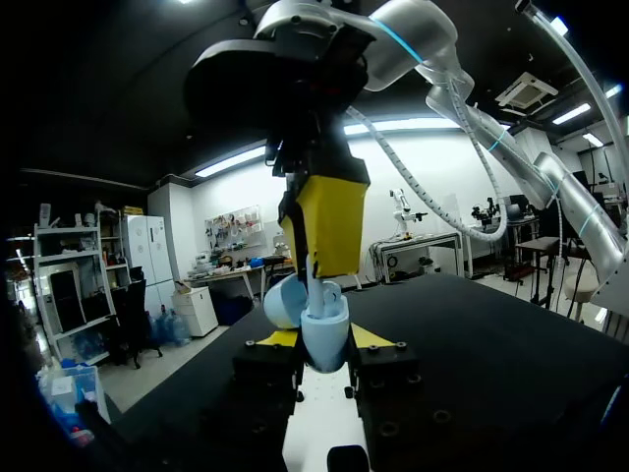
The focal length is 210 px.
Let me know the depth of point x=443, y=309. I need it in metres. Leave out the unit.
Answer:
0.38
closer one? point x=270, y=277 / point x=236, y=226
Answer:
point x=270, y=277
Camera-to-point x=452, y=233 range, in metres? Leave out the unit.
Answer:
2.14
Depth reading at point x=441, y=156, in metres? Leave out the unit.
Answer:
2.87
How far does the camera sit from point x=181, y=272, in metres? Leave out the unit.
Answer:
2.84
What's the distance from my viewpoint to point x=167, y=248, in metres? Leave out the unit.
Answer:
2.79
